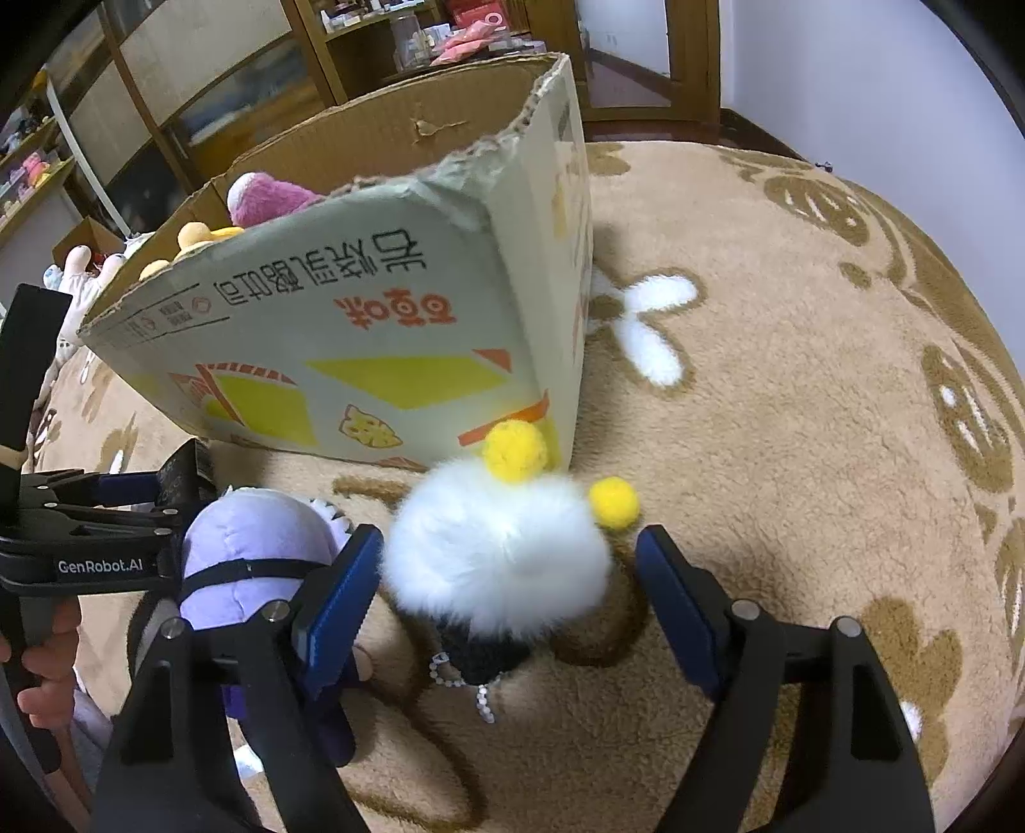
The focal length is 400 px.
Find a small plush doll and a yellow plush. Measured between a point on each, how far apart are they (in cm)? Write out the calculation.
Small plush doll: pixel (496, 548), depth ≈ 8.4 cm
Yellow plush: pixel (514, 446), depth ≈ 9.4 cm
Offset in the image plane ≈ 2.2 cm
Depth offset = 9.4 − 8.4 = 1.0 cm
Straight-line distance = √(offset in the image plane² + depth offset²) = √(2.2² + 1.0²) = 2.4 cm
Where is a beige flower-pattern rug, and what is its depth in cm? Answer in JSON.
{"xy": [806, 397], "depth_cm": 12.7}
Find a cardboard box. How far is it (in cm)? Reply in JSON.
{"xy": [396, 316], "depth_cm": 7.4}
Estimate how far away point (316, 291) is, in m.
0.070
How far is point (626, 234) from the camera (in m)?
0.198
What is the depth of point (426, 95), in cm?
13.6
